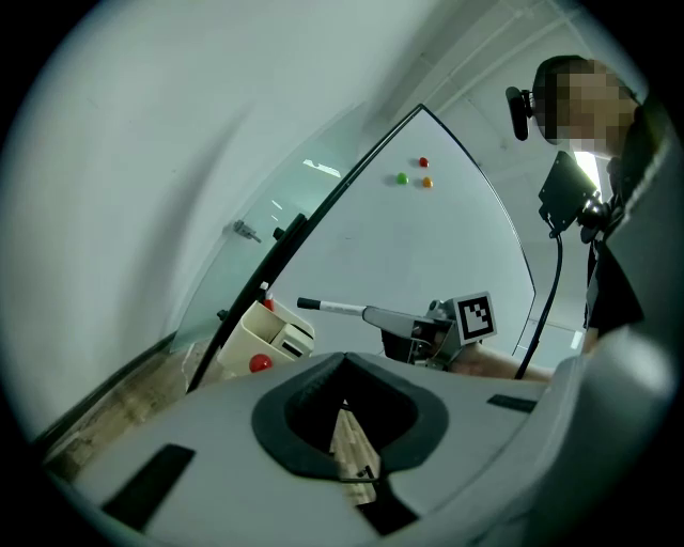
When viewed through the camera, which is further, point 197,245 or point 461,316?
point 197,245

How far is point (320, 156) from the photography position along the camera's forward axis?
100.0cm

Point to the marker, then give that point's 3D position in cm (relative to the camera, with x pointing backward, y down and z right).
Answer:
(329, 309), at (-25.2, 5.7, -1.9)

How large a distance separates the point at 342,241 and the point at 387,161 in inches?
9.09

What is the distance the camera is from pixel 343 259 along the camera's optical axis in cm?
32.5

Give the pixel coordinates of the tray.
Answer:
(251, 335)

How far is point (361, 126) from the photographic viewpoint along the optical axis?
1153mm

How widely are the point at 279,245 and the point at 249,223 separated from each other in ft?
2.640

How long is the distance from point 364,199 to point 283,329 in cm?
29.6

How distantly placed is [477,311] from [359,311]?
169mm

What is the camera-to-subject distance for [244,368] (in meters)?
0.193

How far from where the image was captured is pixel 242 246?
91.5 centimetres

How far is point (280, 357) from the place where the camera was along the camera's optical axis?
0.678 ft

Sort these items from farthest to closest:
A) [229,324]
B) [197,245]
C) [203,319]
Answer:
[203,319]
[197,245]
[229,324]

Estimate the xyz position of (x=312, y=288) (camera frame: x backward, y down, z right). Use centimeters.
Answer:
(-31.5, 3.1, -5.7)

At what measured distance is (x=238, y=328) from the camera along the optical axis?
19.4cm

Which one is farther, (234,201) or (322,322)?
(234,201)

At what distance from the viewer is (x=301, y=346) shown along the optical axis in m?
0.215

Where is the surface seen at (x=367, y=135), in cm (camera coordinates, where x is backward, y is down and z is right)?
(-120.3, -126.7, 23.4)
